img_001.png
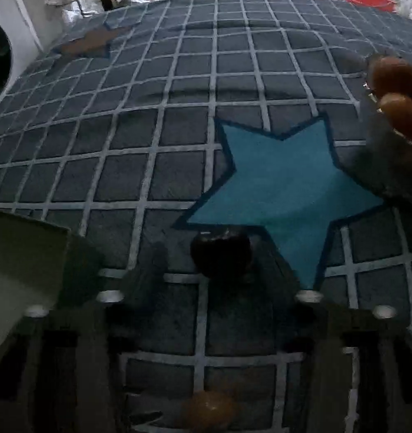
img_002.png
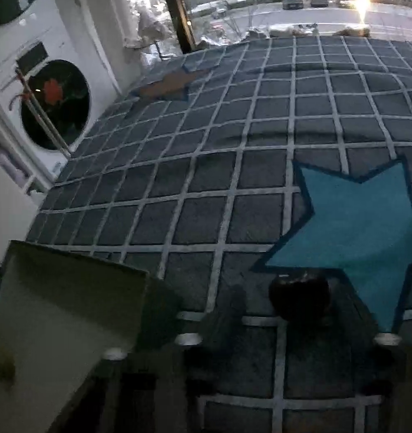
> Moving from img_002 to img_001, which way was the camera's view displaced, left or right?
Right.
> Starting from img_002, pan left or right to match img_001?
Right.
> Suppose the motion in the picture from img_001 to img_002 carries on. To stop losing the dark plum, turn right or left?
Right.
